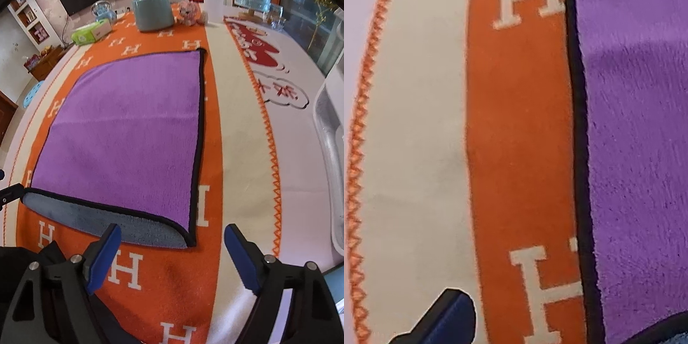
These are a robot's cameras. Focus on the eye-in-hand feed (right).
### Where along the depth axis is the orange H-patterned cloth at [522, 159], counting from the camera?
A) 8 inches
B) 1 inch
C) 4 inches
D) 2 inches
A

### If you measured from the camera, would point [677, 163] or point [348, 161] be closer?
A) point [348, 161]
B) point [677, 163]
B

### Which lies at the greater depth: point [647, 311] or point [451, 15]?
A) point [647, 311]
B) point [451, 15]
B

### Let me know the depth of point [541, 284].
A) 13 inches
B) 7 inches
B

